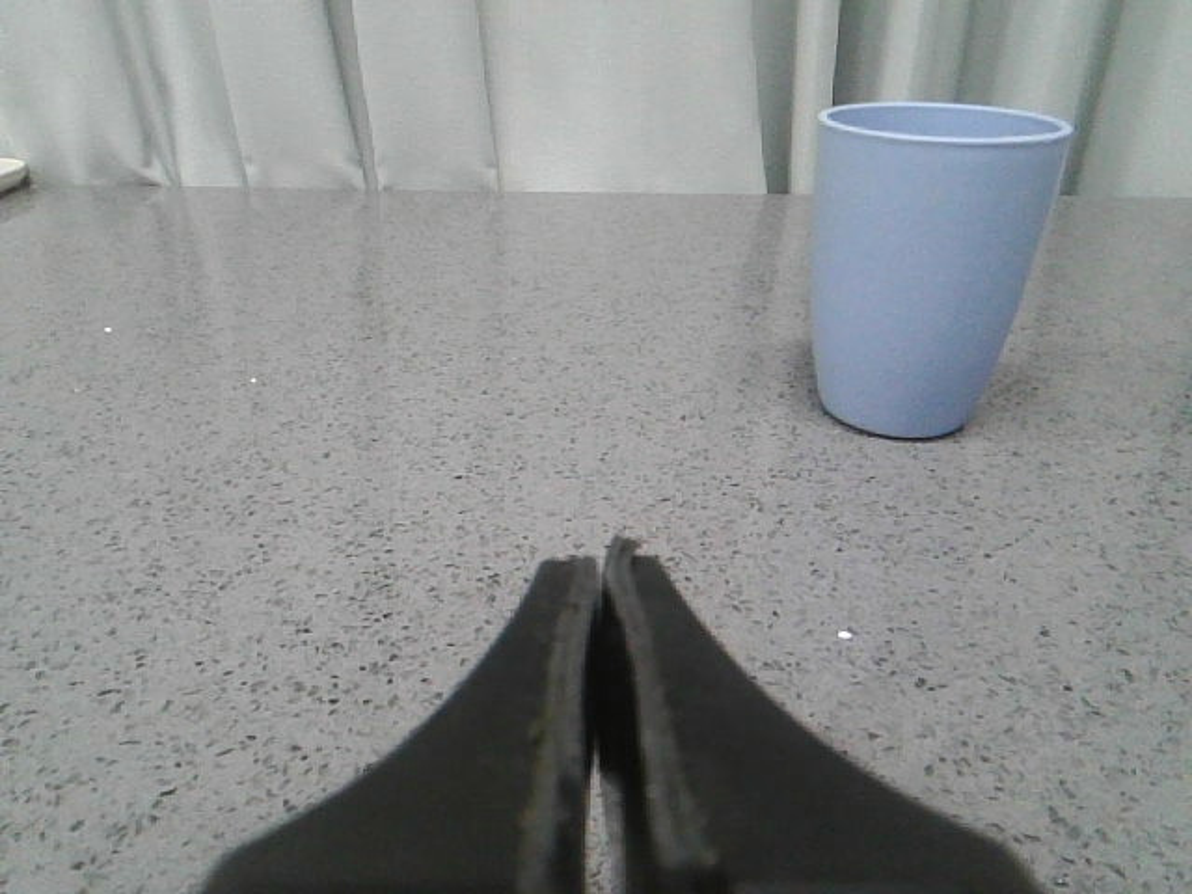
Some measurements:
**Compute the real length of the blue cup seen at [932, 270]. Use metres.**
0.119 metres

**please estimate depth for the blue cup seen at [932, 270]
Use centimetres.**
28.7 centimetres

